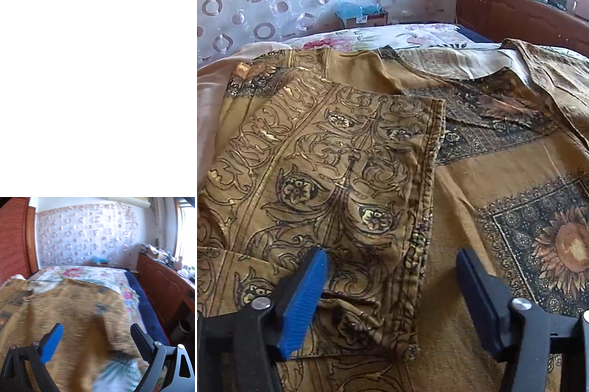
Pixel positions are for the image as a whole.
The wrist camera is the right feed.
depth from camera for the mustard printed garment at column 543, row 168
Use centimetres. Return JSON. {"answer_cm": 15.6}
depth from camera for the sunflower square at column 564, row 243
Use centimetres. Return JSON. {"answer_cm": 12.3}
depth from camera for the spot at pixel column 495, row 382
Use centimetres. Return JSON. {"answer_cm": 8.4}
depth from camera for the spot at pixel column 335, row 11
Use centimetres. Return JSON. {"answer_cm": 142.8}
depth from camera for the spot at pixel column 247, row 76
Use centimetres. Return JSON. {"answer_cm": 17.4}
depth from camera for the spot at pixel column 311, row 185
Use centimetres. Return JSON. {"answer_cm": 13.2}
